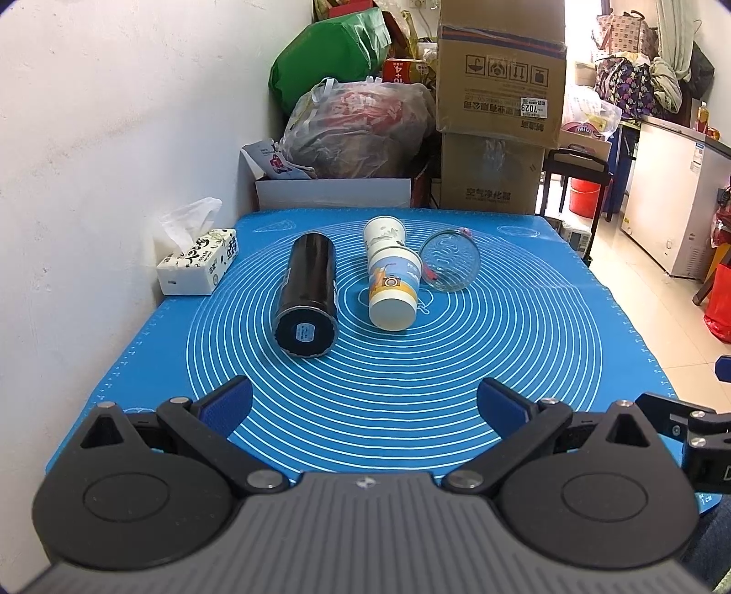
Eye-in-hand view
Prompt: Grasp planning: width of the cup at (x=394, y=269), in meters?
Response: about 0.056 m

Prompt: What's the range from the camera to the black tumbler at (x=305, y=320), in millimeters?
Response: about 338 mm

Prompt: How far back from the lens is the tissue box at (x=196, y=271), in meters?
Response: about 0.441 m

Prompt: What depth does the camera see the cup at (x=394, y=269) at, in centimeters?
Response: about 39.4 cm

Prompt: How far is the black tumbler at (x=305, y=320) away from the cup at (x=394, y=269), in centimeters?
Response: about 12.2 cm

